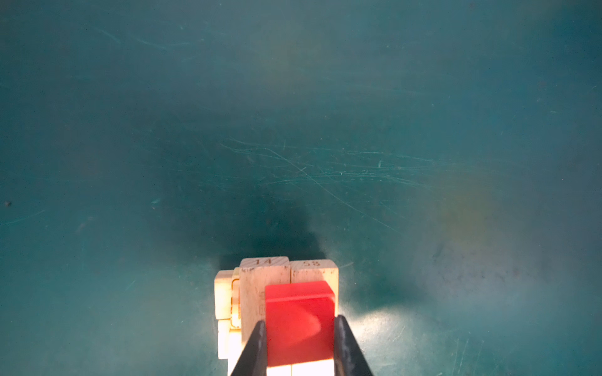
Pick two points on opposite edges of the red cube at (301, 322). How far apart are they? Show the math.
Actual size ≈ 2.9 cm
Edges: (266, 325), (333, 321)
Size in pixels = √((333 − 266)² + (325 − 321)²) = 67 px
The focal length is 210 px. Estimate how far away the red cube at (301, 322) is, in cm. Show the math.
Distance = focal length × actual size ÷ size in pixels = 210 × 2.9 ÷ 67 = 9.1 cm
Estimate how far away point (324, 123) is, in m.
0.140
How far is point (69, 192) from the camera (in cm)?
12.4
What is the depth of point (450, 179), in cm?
15.6
